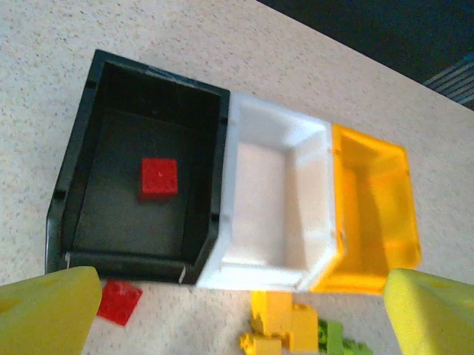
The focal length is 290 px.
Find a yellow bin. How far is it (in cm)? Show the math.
Pixel: (375, 217)
Edge pixels: (364, 292), (382, 141)
Span in pixels = sqrt((382 - 364)^2 + (292 - 141)^2) = 152 px
Physical span: about 17.8 cm
Depth = focal length * physical span / span in pixels = 290 * 17.8 / 152 = 34.0 cm
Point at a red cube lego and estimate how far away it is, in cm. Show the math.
Pixel: (158, 184)
Edge pixels: (158, 158), (158, 198)
Span in pixels = 198 - 158 = 40 px
Physical span: about 3.8 cm
Depth = focal length * physical span / span in pixels = 290 * 3.8 / 40 = 27.6 cm
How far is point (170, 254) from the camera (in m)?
0.284
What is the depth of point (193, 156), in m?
0.321
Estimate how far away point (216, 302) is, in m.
0.293
